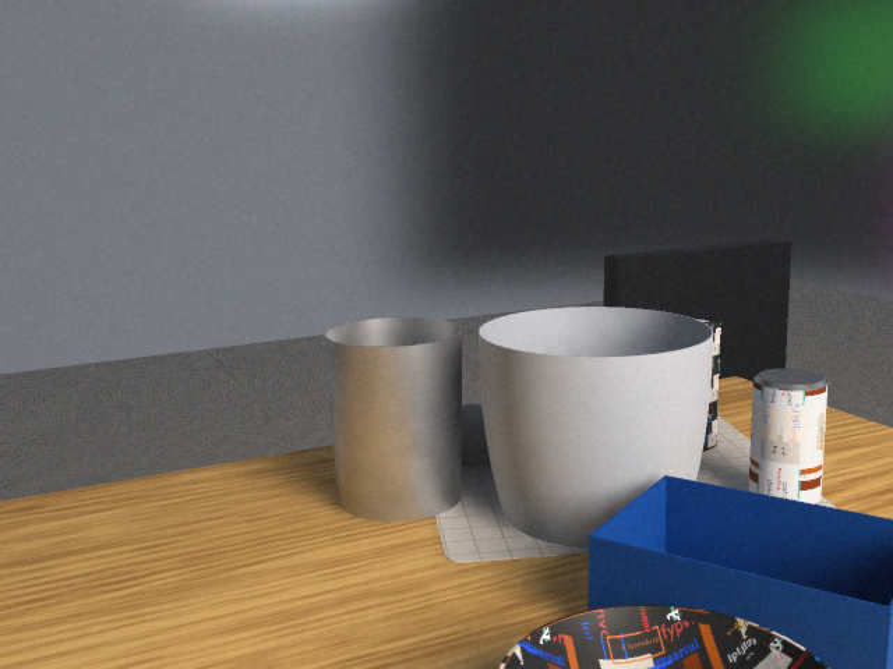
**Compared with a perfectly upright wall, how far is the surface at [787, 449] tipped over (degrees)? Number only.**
0

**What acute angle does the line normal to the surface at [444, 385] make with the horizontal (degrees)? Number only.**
2

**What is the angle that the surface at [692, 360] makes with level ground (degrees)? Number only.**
90

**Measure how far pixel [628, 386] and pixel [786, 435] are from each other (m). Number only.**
0.200

